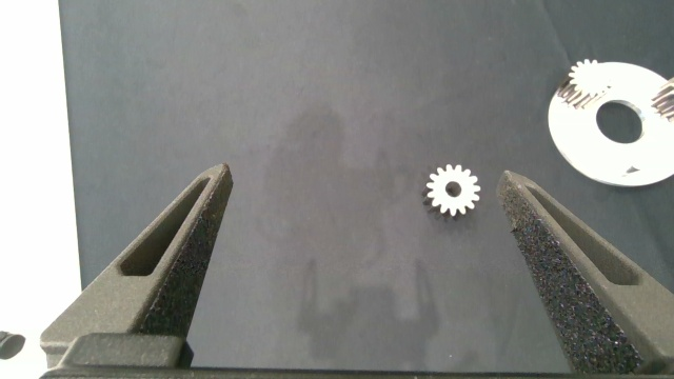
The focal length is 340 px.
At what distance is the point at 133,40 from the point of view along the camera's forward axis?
0.423 meters

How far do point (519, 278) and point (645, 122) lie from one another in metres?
0.215

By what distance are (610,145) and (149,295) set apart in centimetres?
42.8

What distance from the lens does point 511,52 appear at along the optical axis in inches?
15.29

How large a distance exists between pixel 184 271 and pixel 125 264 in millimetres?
13

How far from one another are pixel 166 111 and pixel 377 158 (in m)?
0.250

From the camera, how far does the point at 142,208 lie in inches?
14.51

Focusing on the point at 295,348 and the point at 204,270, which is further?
the point at 295,348

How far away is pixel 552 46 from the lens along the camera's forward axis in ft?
1.268

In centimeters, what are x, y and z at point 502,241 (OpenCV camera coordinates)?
(16.5, 5.2, 33.8)

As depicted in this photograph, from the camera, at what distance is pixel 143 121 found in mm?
394

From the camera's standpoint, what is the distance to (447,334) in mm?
321

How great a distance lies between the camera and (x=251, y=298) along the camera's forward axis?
341 mm

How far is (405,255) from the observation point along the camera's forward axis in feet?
1.119

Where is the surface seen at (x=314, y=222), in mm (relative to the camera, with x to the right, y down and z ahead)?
(-23, 35, 355)

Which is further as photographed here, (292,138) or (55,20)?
(55,20)

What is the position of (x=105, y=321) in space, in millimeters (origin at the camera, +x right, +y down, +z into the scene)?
(-44, 25, 65)

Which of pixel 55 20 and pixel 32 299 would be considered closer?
pixel 32 299

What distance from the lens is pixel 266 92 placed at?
394 mm

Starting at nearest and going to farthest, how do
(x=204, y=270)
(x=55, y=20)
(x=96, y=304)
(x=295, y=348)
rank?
(x=96, y=304), (x=204, y=270), (x=295, y=348), (x=55, y=20)

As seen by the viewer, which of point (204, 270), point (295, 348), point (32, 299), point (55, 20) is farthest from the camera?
point (55, 20)

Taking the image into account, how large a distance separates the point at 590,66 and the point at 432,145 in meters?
0.173

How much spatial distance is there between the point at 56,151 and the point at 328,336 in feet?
1.223
